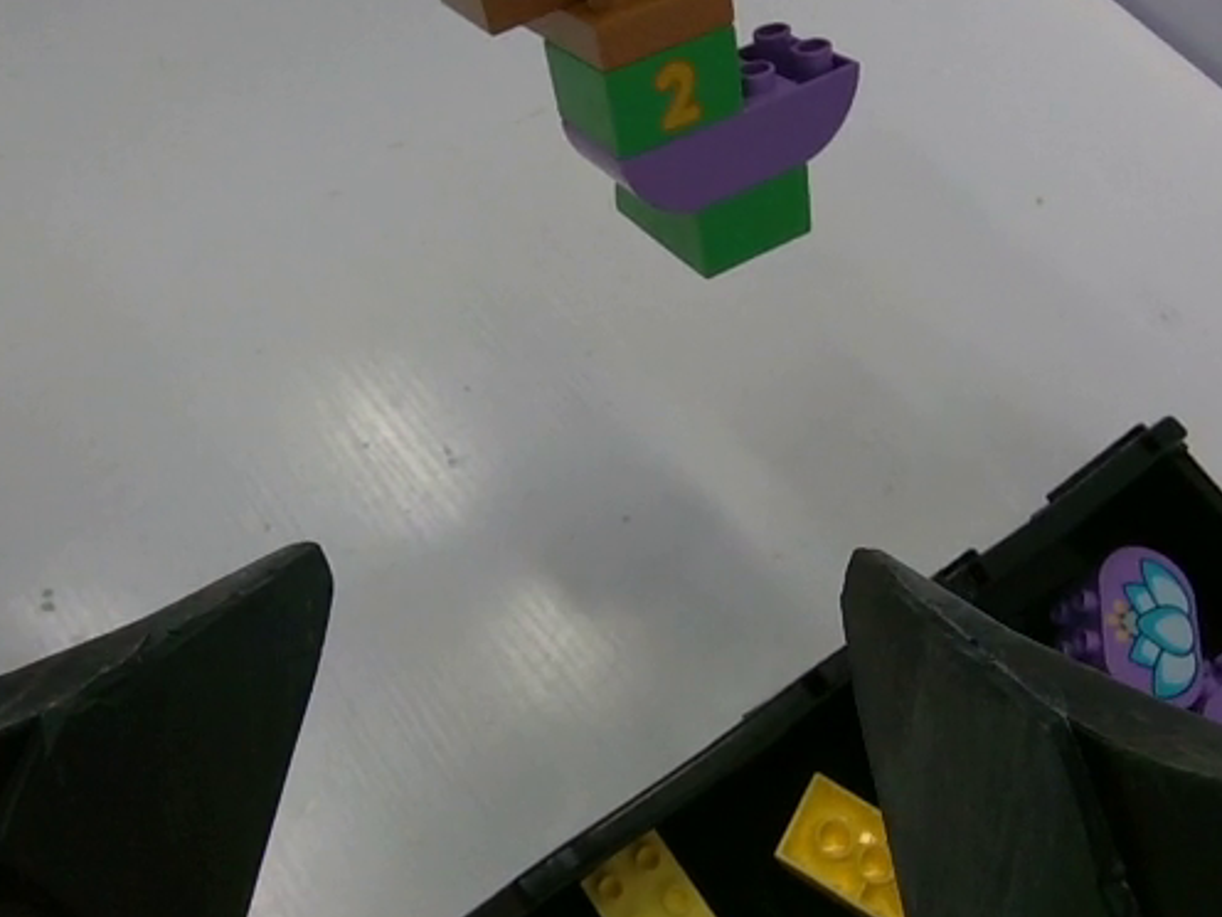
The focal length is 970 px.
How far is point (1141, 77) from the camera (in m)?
0.52
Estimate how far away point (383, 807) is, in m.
0.34
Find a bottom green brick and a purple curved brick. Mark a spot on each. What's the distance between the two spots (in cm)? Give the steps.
Bottom green brick: pixel (752, 223), depth ≈ 22.9 cm
Purple curved brick: pixel (801, 85), depth ≈ 21.5 cm
Difference across the image ≈ 2.9 cm
Depth difference = 22.9 - 21.5 = 1.4 cm
Total distance = √(difference across the image² + depth difference²) = √(2.9² + 1.4²) = 3.2 cm
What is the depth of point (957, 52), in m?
0.51
